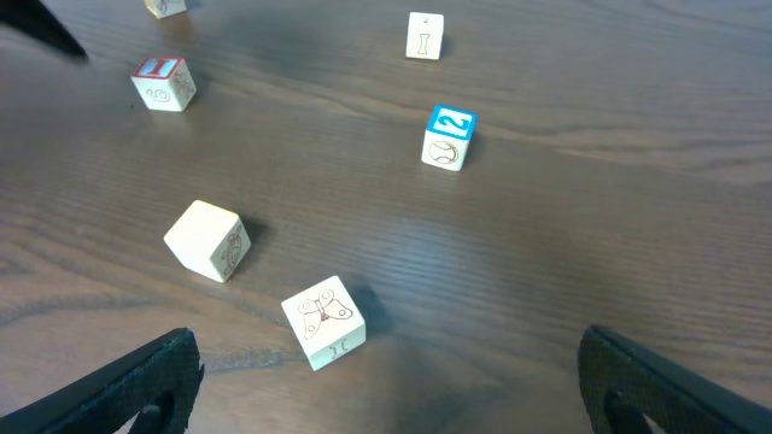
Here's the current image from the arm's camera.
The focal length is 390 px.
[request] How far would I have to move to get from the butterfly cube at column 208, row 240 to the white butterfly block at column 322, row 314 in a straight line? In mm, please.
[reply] 73 millimeters
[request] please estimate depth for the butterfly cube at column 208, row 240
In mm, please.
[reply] 202 millimeters
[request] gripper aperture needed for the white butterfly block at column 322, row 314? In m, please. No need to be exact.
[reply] 0.03 meters
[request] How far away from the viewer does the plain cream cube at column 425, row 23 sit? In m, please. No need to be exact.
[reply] 0.34 meters
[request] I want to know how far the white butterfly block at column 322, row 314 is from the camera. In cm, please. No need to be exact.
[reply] 18 centimeters
